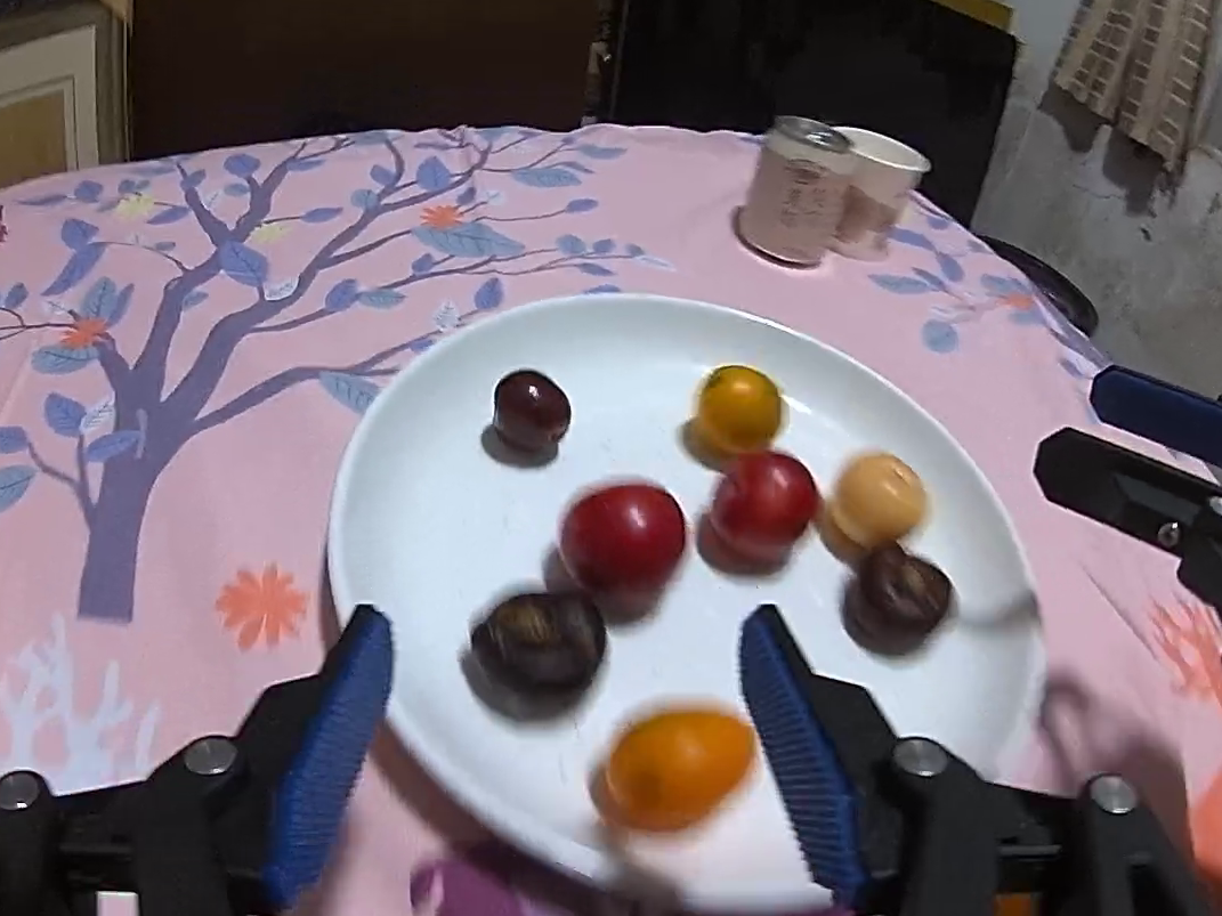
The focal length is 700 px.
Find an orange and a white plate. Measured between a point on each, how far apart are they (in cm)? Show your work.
Orange: pixel (735, 407), depth ≈ 26.8 cm
White plate: pixel (437, 531), depth ≈ 23.4 cm
Difference in the image plane ≈ 11.8 cm
Depth difference = 26.8 − 23.4 = 3.4 cm
Straight-line distance = √(difference in the image plane² + depth difference²) = √(11.8² + 3.4²) = 12.3 cm
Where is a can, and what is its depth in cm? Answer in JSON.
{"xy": [792, 207], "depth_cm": 41.9}
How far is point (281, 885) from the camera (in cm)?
6.0
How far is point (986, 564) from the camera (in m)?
0.24
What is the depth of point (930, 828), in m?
0.06
